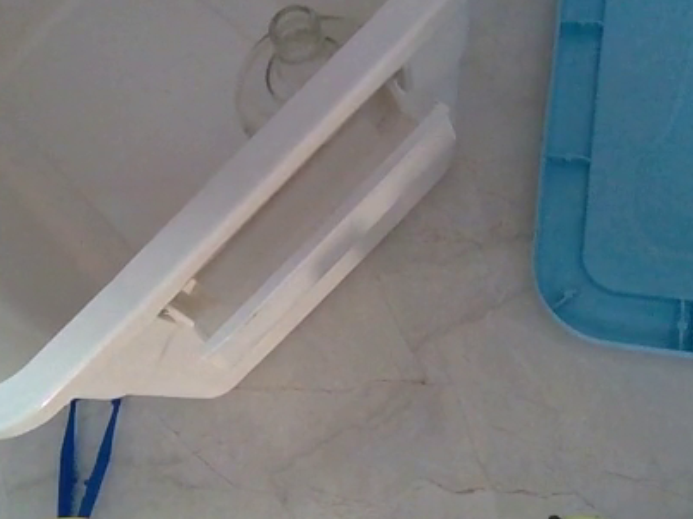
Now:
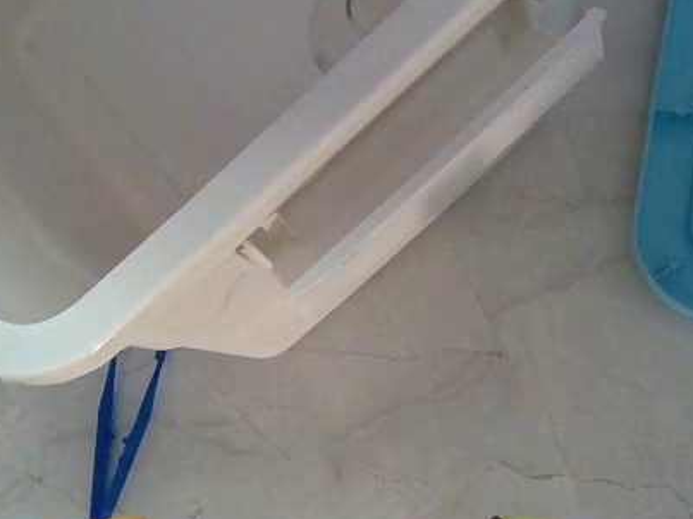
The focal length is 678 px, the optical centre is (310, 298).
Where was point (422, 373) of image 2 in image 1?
[355, 403]
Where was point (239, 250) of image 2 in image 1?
[163, 313]
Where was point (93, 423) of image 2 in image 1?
[56, 468]
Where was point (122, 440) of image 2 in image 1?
[84, 483]
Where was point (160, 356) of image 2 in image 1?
[116, 402]
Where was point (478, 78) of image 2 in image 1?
[354, 160]
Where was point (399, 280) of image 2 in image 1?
[331, 320]
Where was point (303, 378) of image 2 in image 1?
[249, 414]
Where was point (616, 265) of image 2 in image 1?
[521, 296]
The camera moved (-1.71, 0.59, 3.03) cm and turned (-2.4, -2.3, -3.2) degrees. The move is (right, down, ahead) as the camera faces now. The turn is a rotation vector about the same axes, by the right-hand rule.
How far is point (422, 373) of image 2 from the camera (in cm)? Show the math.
In image 1: (355, 403)
Lens distortion: small
Corrected for the turn = (355, 403) rotated by (2.4, 2.3, 3.2) degrees = (377, 377)
Disparity in x = 377 - 422 = -45 px
Pixels from centre = 377 - 310 = 67 px
Depth = (focal length * move right - pixels from centre * move ahead) / disparity = (678 * (-1.71) - 67 * 3.03) / (-45) = (-1159.38 - 203.01) / (-45) = -1362.39 / (-45) = 30.3 cm
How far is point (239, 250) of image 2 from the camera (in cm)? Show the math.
In image 1: (163, 313)
Lens distortion: small
Corrected for the turn = (163, 313) rotated by (2.4, 2.3, 3.2) degrees = (191, 277)
Disparity in x = 191 - 239 = -48 px
Pixels from centre = 191 - 310 = -119 px
Depth = (focal length * move right - pixels from centre * move ahead) / disparity = (678 * (-1.71) - (-119) * 3.03) / (-48) = (-1159.38 - (-360.57)) / (-48) = -798.81 / (-48) = 16.6 cm
